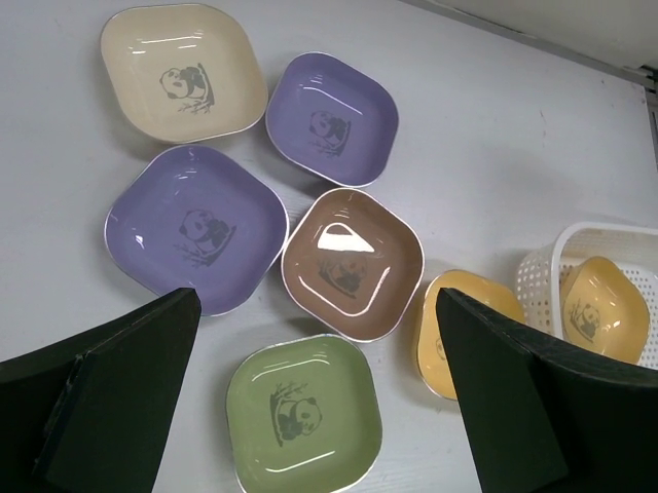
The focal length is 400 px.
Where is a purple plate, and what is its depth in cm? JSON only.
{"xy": [197, 225], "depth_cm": 39.7}
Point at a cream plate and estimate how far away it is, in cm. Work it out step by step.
Position in the image: (181, 64)
Opposite edges: (117, 94), (251, 46)
Apparent size = √((251 − 117)² + (94 − 46)²) = 142 px
Physical size ≈ 14.4 cm
Distance from the camera = focal length × physical size / apparent size = 400 × 14.4 / 142 = 40.6 cm
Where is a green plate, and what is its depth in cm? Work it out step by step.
Position in the image: (304, 421)
Opposite edges: (229, 430), (376, 405)
Apparent size = √((376 − 229)² + (430 − 405)²) = 149 px
Physical size ≈ 14.3 cm
Distance from the camera = focal length × physical size / apparent size = 400 × 14.3 / 149 = 38.4 cm
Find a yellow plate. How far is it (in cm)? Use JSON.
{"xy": [487, 292], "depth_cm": 47.6}
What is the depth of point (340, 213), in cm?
44.3
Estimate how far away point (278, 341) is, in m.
0.41
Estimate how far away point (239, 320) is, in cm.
39.6
